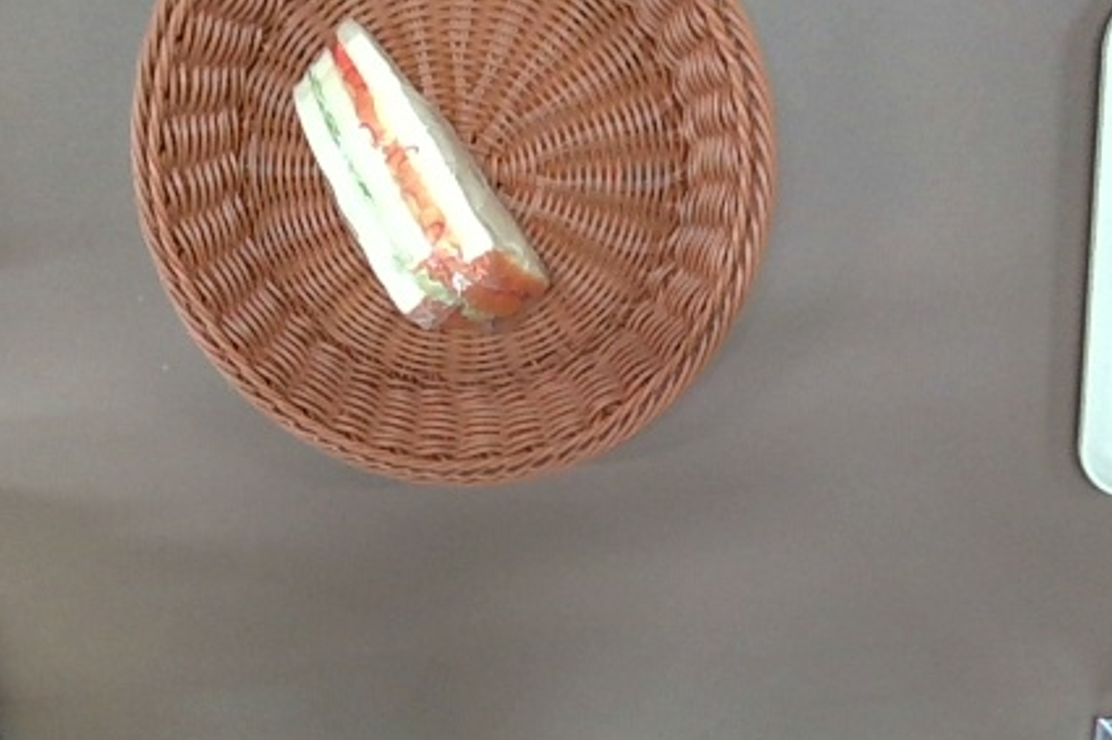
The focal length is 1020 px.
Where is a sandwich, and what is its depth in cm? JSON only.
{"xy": [446, 249], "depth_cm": 40.3}
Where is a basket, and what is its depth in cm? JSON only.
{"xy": [556, 9], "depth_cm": 46.8}
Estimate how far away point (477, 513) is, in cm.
58.3
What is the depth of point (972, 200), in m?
0.51
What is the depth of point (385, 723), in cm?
64.0
